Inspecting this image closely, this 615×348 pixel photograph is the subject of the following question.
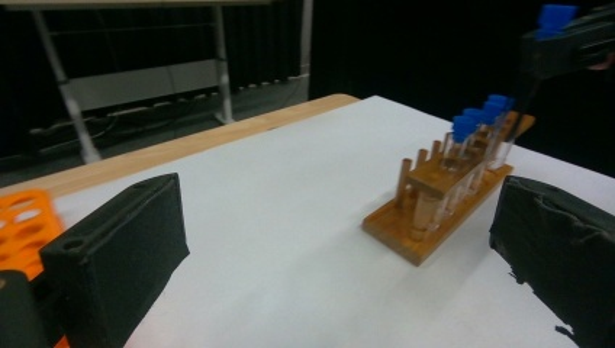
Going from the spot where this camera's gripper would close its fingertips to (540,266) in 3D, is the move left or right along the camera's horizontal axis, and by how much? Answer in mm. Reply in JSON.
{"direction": "right", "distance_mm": 44}

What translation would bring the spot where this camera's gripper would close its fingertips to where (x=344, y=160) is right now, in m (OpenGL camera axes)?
(0.043, 0.028, -0.334)

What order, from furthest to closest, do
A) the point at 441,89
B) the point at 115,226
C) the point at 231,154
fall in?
the point at 441,89 > the point at 231,154 > the point at 115,226

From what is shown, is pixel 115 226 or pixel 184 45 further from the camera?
pixel 184 45

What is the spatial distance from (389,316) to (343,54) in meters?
1.287

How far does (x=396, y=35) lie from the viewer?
112.6 centimetres

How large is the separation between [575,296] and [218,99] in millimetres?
2377

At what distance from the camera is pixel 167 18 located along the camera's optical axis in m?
1.776

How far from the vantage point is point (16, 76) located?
154.5 cm

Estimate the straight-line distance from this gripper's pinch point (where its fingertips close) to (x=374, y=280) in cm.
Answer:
19.0

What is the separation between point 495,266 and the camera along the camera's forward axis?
0.296 metres

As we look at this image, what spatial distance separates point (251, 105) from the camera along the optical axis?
2248 millimetres

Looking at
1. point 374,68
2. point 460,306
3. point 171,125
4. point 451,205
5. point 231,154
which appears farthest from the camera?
point 171,125

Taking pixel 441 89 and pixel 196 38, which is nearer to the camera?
pixel 441 89

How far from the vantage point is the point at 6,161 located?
1.505 meters

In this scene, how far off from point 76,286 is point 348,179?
36.6cm

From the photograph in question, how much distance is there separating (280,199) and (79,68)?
5.714ft

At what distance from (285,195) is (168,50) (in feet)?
6.069

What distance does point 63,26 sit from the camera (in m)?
1.468

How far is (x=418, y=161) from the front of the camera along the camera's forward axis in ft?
1.080

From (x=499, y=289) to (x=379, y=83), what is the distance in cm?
110.1

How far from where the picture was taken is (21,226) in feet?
0.801

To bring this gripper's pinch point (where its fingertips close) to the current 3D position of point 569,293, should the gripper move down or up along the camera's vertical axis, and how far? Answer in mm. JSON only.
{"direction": "down", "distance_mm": 18}

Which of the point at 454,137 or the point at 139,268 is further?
the point at 454,137

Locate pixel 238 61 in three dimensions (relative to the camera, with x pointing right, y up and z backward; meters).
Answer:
(-0.508, 0.832, -2.314)

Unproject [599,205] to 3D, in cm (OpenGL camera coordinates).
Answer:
(36.0, -3.8, -38.6)

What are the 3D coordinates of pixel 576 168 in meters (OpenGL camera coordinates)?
(0.393, 0.008, -0.457)
